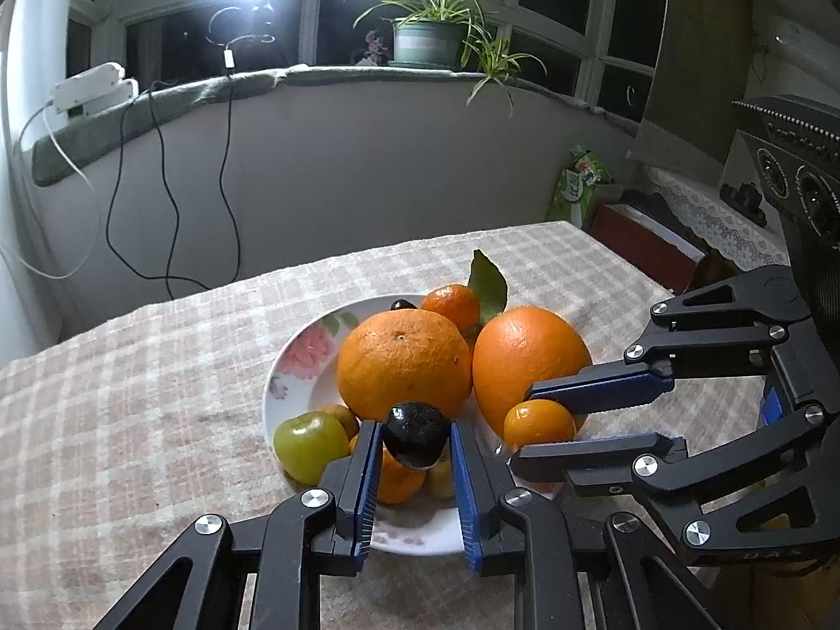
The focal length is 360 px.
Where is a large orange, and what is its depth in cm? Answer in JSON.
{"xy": [524, 347], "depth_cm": 15.8}
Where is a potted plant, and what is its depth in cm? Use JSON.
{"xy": [434, 34], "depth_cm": 48.3}
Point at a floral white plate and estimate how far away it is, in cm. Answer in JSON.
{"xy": [421, 525], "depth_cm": 14.7}
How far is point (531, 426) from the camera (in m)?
0.12
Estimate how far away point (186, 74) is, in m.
0.76
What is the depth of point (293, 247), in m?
0.60
